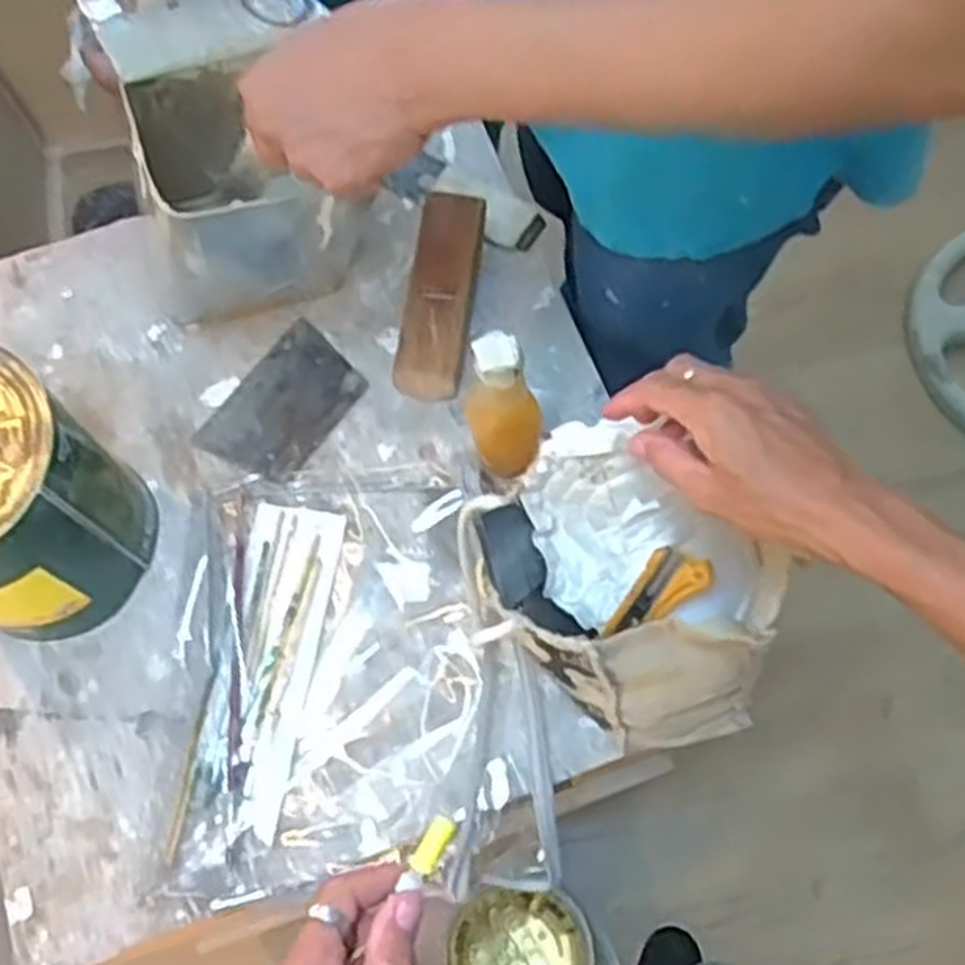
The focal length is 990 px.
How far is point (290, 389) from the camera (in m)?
0.859
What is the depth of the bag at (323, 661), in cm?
76.5
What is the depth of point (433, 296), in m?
0.833
